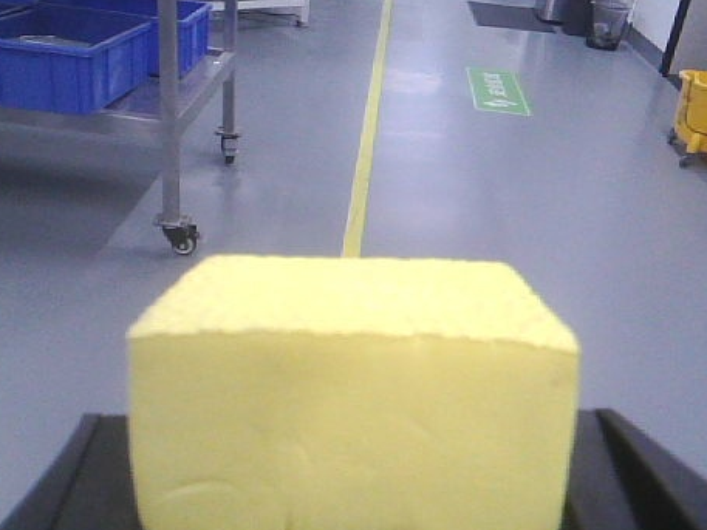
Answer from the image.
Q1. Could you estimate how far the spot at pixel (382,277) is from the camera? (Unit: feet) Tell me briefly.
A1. Roughly 0.3ft.

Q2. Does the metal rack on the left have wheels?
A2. Yes, it does.

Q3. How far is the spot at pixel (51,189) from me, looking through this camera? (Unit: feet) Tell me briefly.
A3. Somewhere near 7.7ft.

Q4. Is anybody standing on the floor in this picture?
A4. No, there is nobody in view.

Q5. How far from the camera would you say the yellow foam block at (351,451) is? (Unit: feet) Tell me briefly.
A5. Roughly 0.3ft.

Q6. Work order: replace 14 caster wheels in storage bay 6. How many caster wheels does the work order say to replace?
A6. The work order says to replace 14 caster wheels.

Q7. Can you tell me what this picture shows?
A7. A large pale yellow block is close to the camera, with a grey floor behind it marked by a yellow line and a green sign, and blue bins on a metal rack to the left.

